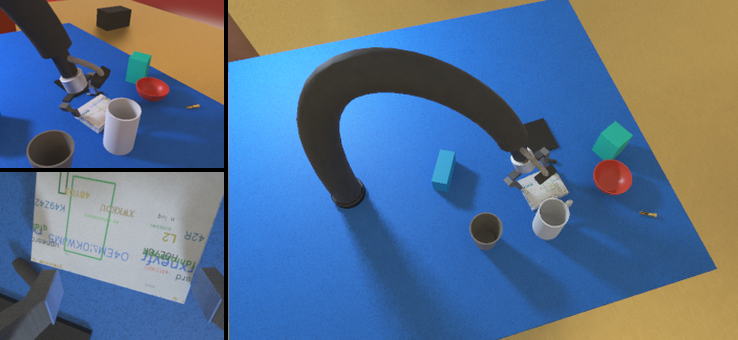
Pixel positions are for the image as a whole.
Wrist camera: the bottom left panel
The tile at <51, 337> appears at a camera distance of 162 millimeters.
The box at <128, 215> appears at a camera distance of 105 millimeters.
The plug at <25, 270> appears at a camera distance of 143 millimeters.
